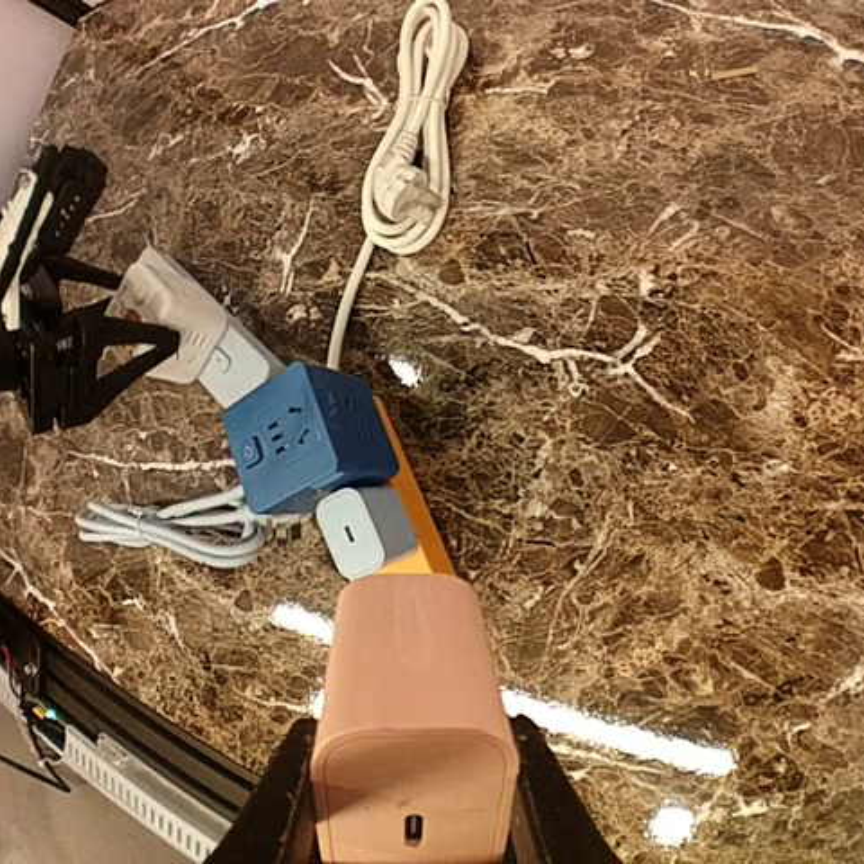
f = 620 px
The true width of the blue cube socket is 7.9 cm.
